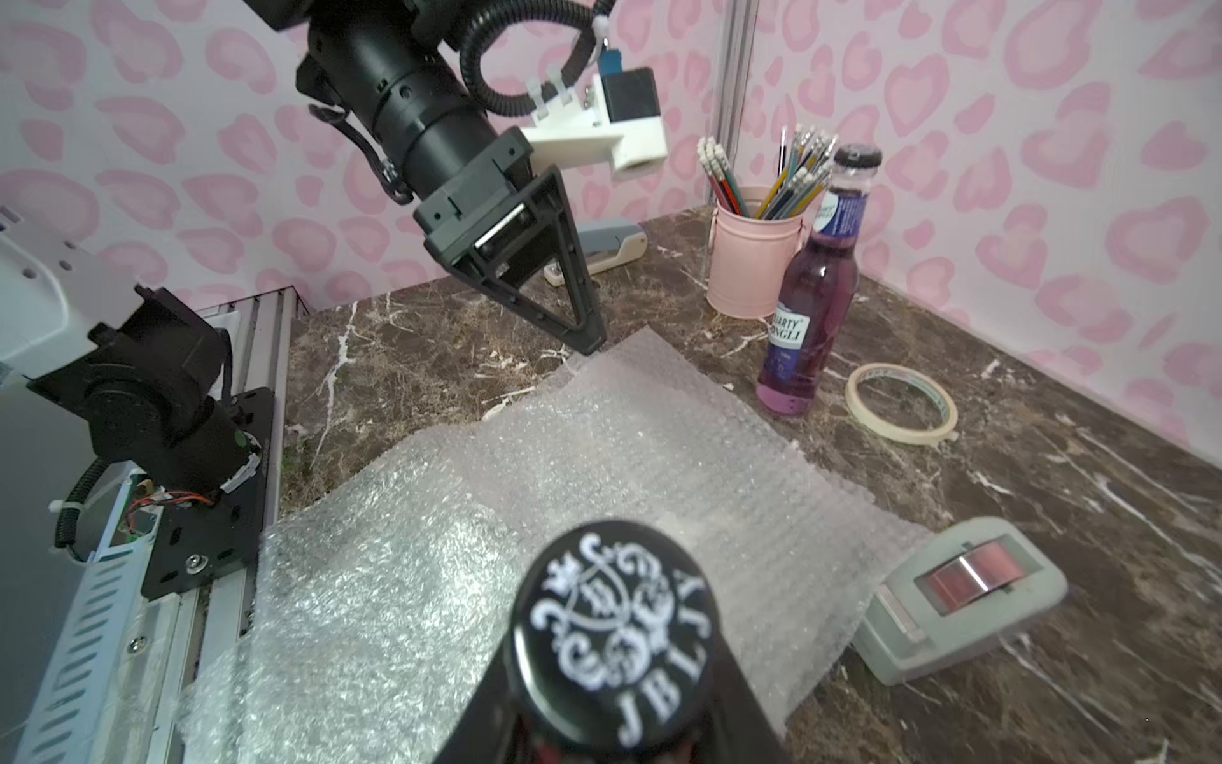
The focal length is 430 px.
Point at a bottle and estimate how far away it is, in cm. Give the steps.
Pixel: (821, 274)
Edges: (773, 411), (870, 145)
Size in the image = √((870 - 773)² + (411 - 145)²) = 283 px
Actual size ≈ 21.2 cm
Distance = focal length × actual size / size in the image = 430 × 21.2 / 283 = 32.2 cm
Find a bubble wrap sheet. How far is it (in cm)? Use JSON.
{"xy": [392, 571], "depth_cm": 31.6}
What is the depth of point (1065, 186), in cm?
40.9
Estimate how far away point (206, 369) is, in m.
0.318
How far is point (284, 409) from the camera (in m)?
0.439
